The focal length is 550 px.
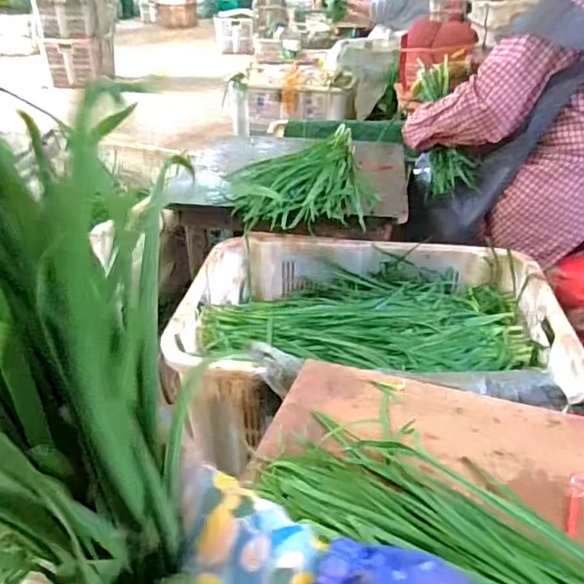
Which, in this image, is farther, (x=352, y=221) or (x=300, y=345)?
(x=352, y=221)

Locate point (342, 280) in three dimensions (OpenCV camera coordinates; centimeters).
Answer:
(10.7, -2.5, 118.1)

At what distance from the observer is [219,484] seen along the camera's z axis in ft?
0.877

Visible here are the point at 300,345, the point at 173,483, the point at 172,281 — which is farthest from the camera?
the point at 172,281

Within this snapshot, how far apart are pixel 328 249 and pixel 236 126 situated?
152.4 cm

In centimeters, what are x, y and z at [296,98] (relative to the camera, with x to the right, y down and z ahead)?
(2.0, -85.7, 244.6)

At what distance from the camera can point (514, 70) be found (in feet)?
3.444

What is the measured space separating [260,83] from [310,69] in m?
0.320

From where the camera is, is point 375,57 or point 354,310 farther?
point 375,57

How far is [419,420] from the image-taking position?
0.666 meters

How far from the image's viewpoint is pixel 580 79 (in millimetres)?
1037

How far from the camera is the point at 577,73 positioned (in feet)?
3.387

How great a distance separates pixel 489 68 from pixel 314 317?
0.593 metres

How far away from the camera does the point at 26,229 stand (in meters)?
0.225

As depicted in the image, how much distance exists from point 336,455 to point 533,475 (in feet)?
0.691

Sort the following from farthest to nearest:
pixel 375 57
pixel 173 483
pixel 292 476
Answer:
1. pixel 375 57
2. pixel 292 476
3. pixel 173 483

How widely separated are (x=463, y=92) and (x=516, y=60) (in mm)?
109

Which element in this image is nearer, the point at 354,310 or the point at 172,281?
the point at 354,310

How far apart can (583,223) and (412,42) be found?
4.225 ft

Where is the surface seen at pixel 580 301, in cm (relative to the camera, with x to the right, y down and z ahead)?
(60.8, 1.9, 116.6)

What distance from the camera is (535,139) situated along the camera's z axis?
110.3 centimetres

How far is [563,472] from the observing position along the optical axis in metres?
0.601

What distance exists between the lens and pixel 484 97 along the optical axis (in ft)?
3.534
